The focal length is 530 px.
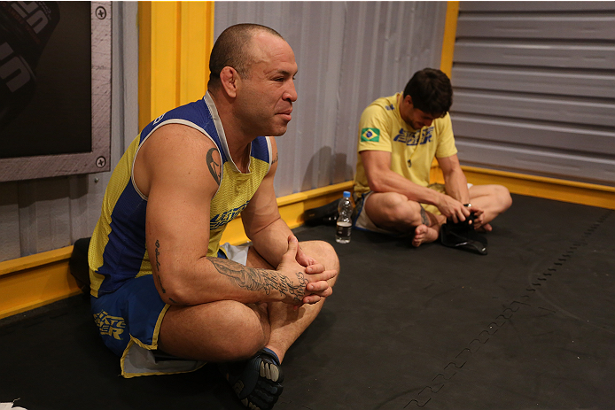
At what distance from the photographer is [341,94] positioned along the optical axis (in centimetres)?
386

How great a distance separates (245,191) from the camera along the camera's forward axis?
1735mm

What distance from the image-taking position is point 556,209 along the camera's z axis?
14.3 feet

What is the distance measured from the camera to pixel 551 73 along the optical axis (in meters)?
4.69

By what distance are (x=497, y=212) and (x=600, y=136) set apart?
1.71m

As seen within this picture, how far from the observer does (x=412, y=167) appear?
3439mm

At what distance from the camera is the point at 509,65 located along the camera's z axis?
16.0ft

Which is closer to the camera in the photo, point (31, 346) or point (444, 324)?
point (31, 346)

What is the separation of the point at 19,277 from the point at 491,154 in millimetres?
4210

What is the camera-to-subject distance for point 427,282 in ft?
8.54

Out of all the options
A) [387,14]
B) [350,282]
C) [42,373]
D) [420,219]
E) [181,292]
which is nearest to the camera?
[181,292]

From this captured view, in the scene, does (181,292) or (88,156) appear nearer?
(181,292)

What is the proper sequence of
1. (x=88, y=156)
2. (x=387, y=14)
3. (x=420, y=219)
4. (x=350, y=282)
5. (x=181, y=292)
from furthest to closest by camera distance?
(x=387, y=14) > (x=420, y=219) > (x=350, y=282) > (x=88, y=156) > (x=181, y=292)

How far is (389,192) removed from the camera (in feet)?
10.4

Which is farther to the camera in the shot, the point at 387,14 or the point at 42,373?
the point at 387,14

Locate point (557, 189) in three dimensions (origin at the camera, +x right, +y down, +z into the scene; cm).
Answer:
(225, -14, 475)

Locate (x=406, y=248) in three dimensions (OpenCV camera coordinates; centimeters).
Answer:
(58, 26, 313)

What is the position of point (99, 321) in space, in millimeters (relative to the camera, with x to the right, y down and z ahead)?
(-669, 376, 1701)

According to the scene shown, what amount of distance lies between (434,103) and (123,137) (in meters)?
1.67

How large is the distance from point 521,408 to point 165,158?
1.29 m

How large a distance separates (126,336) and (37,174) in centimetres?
76

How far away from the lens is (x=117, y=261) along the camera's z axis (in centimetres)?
166

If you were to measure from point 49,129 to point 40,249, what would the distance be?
20.2 inches
